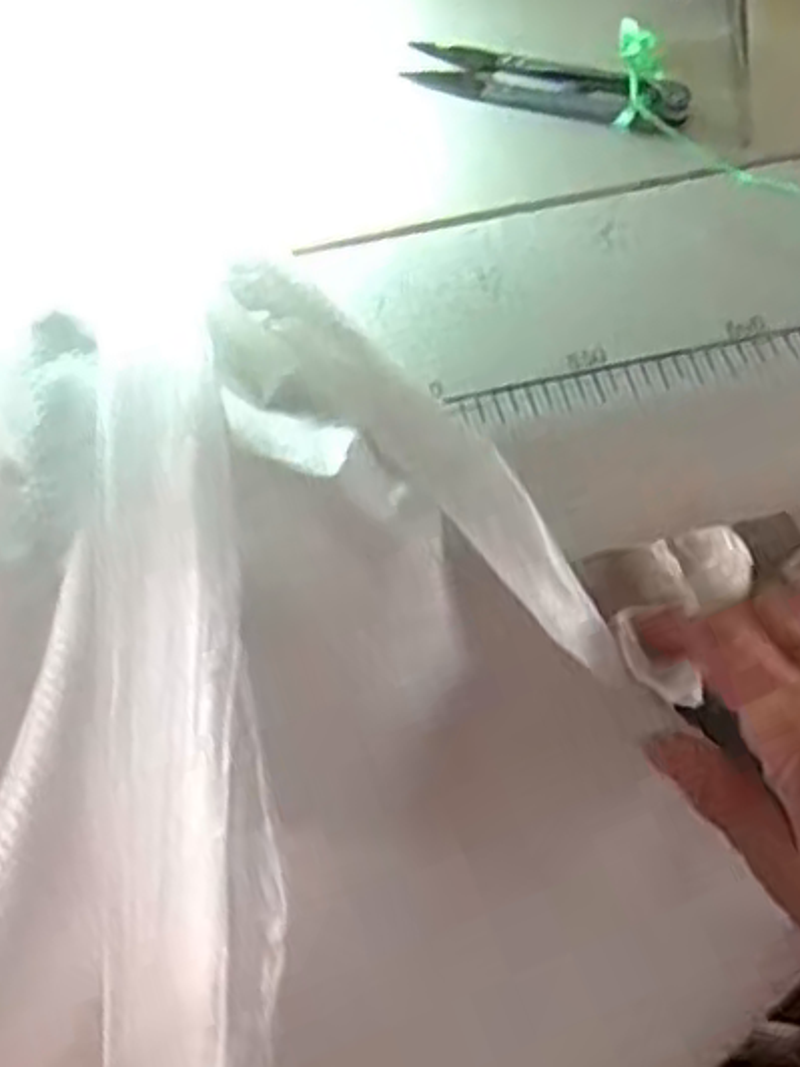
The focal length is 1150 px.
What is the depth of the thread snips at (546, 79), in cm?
38.5
